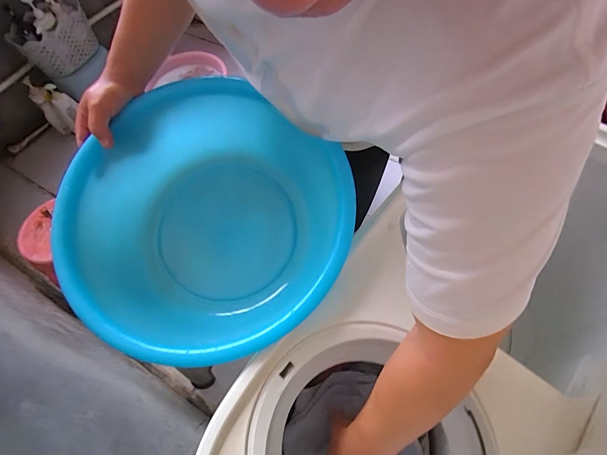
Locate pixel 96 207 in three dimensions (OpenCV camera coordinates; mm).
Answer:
(-291, -29, 476)

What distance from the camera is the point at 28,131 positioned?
1.411 m

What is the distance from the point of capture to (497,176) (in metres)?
0.179

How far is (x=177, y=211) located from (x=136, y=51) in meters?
0.240

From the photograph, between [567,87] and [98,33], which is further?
[98,33]

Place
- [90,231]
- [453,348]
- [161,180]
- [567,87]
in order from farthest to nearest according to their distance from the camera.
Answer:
[161,180], [90,231], [453,348], [567,87]

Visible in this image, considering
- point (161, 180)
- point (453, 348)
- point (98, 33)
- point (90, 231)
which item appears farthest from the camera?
point (98, 33)

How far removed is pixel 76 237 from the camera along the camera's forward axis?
0.446m

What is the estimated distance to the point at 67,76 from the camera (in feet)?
4.311

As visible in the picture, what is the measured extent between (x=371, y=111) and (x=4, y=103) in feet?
5.452

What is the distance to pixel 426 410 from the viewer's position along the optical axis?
328 mm

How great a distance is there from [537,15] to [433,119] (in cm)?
5.9

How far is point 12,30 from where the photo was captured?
120.1 centimetres

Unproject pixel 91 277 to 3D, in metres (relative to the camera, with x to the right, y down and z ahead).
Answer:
(-0.276, 0.065, 0.442)

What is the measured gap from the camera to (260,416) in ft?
1.235

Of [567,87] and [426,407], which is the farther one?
[426,407]

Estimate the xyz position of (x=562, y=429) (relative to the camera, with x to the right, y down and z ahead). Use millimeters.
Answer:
(268, 209, 350)

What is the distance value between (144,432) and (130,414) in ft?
0.184

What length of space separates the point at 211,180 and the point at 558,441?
1.865 ft

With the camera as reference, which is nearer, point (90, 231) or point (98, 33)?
point (90, 231)

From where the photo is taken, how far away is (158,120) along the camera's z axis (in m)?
0.518

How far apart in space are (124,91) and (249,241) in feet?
0.911

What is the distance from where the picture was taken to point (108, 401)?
673 mm
